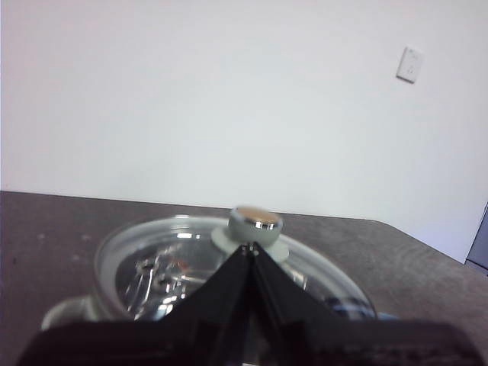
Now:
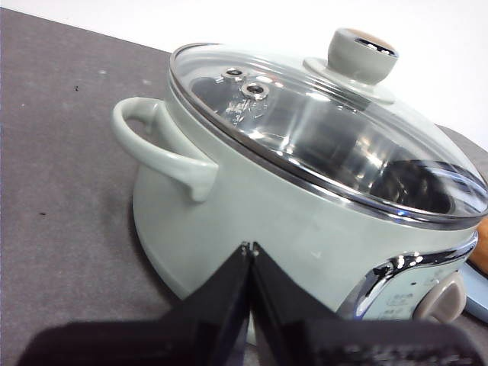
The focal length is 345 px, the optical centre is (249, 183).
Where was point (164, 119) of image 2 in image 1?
[88, 316]
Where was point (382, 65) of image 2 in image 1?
[270, 236]
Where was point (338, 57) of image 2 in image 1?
[235, 232]
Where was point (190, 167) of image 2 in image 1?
out of view
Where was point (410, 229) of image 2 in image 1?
out of view
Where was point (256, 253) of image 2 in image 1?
on the gripper
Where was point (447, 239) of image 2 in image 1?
out of view
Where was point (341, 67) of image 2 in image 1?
[239, 239]
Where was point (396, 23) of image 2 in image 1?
[306, 147]
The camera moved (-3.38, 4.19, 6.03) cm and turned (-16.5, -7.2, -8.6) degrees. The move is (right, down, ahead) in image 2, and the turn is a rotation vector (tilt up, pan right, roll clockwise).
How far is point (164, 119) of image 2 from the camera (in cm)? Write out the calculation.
Same point in image 1: (88, 316)
Lens distortion: small
With the camera's turn undone = (88, 316) rotated by (16.5, 7.2, 8.6) degrees = (136, 188)
Shift in y = 188 − 119 = 69 px
Pixels from centre = 188 − 183 = 5 px
Depth = (focal length × move down − pixels from centre × move ahead) ÷ shift = (345 × 4.19 − 5 × 6.03) ÷ 69 = (1445.55 − 30.15) ÷ 69 = 1415.4 ÷ 69 = 20.5 cm
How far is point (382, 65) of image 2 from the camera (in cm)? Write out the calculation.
Same point in image 1: (270, 236)
Lens distortion: small
With the camera's turn undone = (270, 236) rotated by (16.5, 7.2, 8.6) degrees = (313, 142)
Shift in y = 142 − 65 = 77 px
Pixels from centre = 142 − 183 = -41 px
Depth = (focal length × move down − pixels from centre × move ahead) ÷ shift = (345 × 4.19 − (-41) × 6.03) ÷ 77 = (1445.55 − (-247.23)) ÷ 77 = 1692.78 ÷ 77 = 22.0 cm
